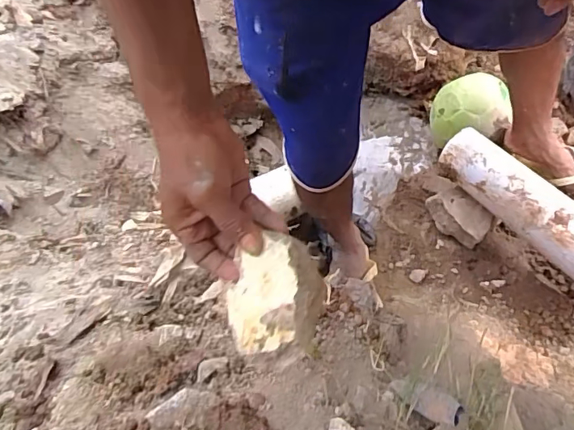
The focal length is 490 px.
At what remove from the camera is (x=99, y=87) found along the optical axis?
959 mm

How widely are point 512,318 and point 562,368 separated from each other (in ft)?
0.880

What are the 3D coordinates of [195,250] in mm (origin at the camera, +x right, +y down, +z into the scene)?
(-77, 30, 424)

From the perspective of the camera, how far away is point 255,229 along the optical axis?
15.85 inches

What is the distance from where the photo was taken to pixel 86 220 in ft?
2.873

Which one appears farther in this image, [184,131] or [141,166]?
[141,166]

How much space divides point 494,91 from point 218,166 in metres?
0.930

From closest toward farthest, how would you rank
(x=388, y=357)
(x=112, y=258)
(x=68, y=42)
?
(x=388, y=357) < (x=112, y=258) < (x=68, y=42)

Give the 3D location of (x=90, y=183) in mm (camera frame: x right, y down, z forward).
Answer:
(-355, -58, 915)

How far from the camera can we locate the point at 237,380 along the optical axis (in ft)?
1.764

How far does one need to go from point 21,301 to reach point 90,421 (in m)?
0.234

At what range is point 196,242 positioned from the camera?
42.3 centimetres

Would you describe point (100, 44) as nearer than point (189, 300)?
No

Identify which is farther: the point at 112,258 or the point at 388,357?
the point at 112,258

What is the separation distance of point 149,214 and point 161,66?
564mm

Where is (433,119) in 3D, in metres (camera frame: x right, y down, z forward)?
(0.362, -0.237, 1.170)

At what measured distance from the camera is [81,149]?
3.016 feet

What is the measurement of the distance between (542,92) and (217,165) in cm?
74.4

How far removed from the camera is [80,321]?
59.8 centimetres

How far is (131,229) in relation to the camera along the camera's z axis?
0.890 m

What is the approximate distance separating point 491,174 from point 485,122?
217mm

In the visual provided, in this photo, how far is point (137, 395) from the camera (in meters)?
0.498

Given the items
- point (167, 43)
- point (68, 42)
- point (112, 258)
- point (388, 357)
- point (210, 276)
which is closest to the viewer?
point (167, 43)
